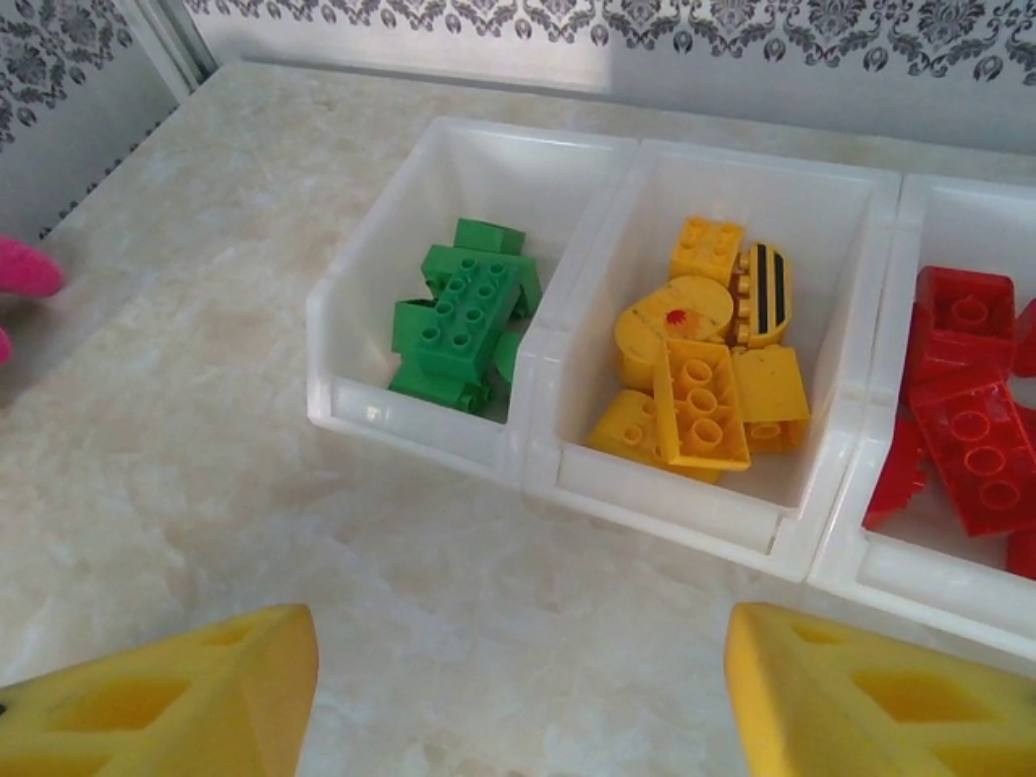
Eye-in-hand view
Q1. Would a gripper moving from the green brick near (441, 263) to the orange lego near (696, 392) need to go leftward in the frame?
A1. No

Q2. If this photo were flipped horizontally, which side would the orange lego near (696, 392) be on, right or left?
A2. Left

